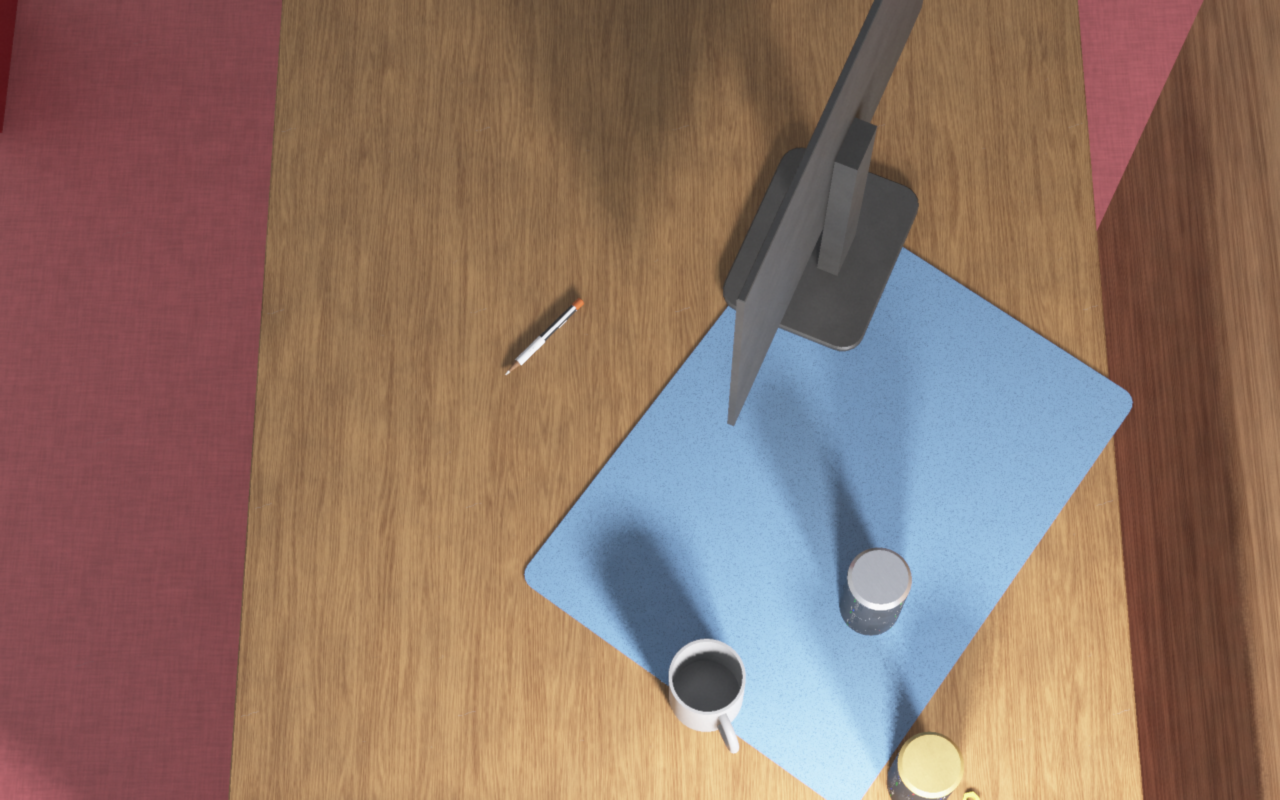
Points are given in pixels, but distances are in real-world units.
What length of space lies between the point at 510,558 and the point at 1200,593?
933mm

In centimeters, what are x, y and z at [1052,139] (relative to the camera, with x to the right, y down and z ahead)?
(48.3, -30.5, 243.5)

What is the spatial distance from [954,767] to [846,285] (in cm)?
58.3

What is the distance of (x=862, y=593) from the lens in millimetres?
2124

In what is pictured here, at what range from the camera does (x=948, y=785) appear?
2.059m

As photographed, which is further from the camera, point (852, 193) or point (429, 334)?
point (429, 334)

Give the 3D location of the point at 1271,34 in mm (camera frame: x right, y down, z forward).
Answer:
(705, -408, 2321)

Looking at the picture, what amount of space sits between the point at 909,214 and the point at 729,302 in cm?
23.5

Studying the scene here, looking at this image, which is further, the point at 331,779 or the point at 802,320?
the point at 802,320

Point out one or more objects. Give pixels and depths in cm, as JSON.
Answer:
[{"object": "can", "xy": [875, 591], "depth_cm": 212.5}]

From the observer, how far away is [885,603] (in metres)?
2.120

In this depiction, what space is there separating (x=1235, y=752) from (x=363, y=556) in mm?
1063

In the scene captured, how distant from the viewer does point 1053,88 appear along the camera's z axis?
8.065 ft

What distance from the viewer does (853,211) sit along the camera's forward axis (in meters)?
2.245

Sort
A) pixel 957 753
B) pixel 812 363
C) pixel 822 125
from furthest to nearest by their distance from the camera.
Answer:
pixel 812 363 > pixel 957 753 > pixel 822 125

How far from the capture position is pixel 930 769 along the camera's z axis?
6.774ft

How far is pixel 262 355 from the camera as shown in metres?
2.356

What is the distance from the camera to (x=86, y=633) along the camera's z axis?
10.407 feet
